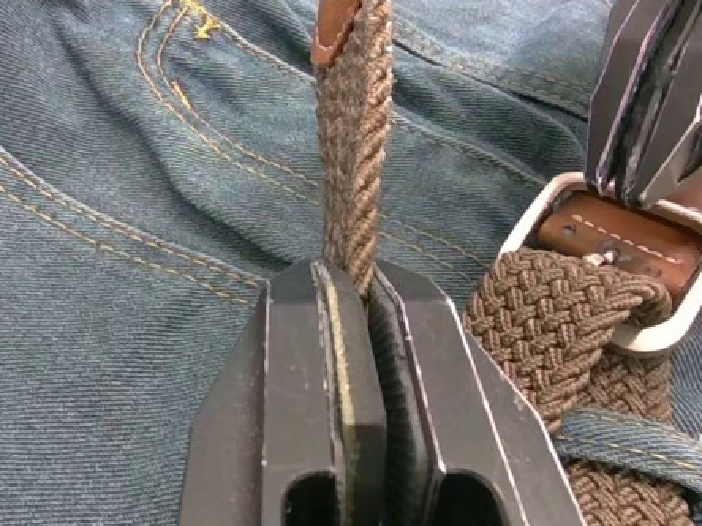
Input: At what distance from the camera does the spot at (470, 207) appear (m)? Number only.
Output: 0.171
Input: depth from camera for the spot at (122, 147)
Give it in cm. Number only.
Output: 15.9
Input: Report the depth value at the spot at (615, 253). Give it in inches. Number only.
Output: 5.1
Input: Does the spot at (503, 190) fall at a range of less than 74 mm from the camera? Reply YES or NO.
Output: NO.
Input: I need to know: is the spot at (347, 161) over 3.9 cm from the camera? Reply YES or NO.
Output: YES.
